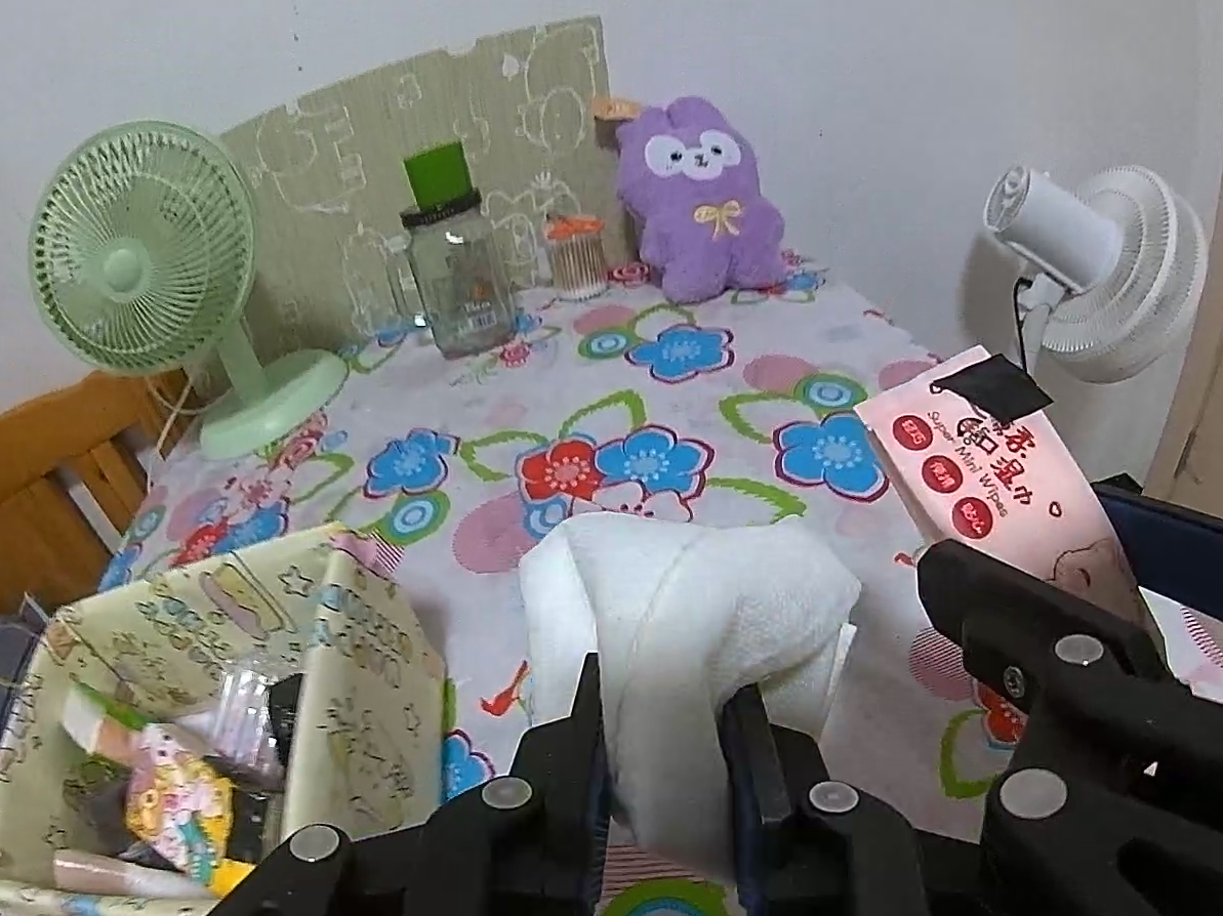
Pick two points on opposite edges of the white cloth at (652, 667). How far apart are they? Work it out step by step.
Actual size ≈ 6.2 cm
Edges: (526, 625), (823, 724)
Size in the image = √((823 − 526)² + (724 − 625)²) = 313 px
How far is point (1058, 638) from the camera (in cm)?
7.8
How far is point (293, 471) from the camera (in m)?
0.440
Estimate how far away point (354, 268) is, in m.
0.580
